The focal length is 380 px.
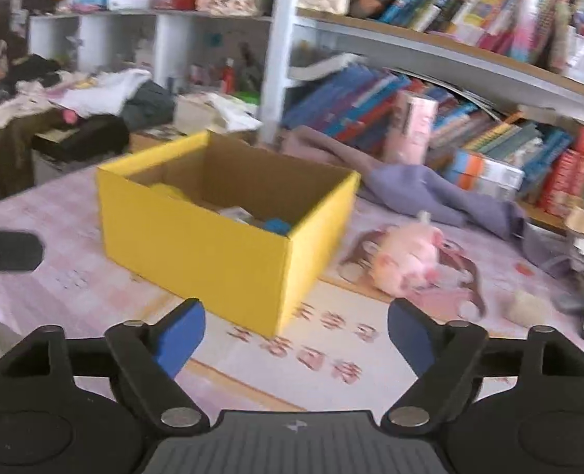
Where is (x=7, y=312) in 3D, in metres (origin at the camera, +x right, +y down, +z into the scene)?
(-0.296, 0.085, 0.320)

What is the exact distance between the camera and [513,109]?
0.745 m

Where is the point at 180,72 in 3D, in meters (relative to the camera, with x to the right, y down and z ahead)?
(-0.336, -0.490, 1.055)

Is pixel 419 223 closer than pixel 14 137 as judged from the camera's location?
Yes

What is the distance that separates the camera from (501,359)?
0.078 m

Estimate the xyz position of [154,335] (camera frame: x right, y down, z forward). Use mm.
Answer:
(-36, 27, 96)

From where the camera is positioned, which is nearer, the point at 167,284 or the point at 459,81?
the point at 167,284

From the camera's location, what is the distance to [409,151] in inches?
28.26

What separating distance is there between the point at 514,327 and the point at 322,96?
63.1 centimetres

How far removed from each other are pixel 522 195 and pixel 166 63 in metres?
0.986

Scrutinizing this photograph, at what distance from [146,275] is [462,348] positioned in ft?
1.268

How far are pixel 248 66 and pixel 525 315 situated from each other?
35.84 inches

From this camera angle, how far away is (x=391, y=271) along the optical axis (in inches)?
17.28

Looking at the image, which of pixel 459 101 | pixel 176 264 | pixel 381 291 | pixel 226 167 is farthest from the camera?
pixel 459 101

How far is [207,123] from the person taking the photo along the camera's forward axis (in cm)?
69.1

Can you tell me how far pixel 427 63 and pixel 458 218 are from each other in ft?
1.400

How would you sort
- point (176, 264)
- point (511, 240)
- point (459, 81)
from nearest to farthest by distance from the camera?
point (176, 264) < point (511, 240) < point (459, 81)

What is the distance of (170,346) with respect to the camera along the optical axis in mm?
102

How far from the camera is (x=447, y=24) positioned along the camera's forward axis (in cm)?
65.7

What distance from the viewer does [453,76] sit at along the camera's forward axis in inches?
32.01

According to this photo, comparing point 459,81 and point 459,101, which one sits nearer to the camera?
point 459,101

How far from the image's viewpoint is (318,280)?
470mm

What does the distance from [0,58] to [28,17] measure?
17.14 inches
